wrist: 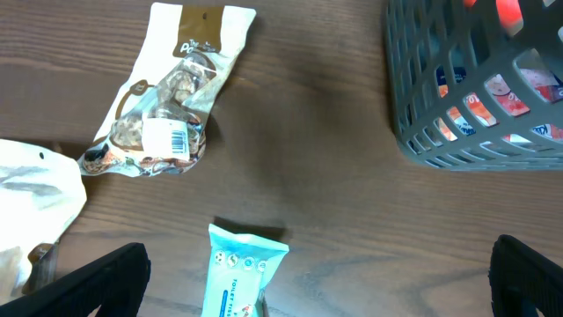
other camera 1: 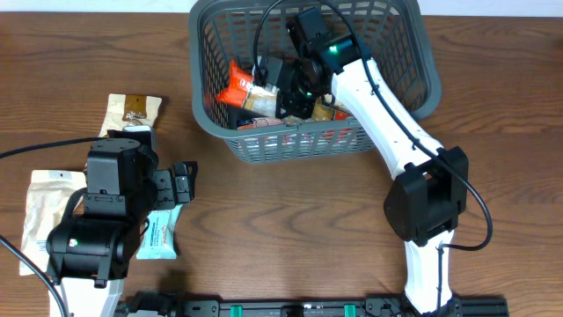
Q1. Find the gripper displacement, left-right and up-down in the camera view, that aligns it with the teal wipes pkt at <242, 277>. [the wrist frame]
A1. Approximately 0.038 metres left and 0.143 metres down.

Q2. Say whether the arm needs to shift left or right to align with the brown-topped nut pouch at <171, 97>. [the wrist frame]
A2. Pretty sure it's left.

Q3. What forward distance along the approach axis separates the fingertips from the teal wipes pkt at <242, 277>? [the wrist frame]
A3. Looks like 0.118 metres.

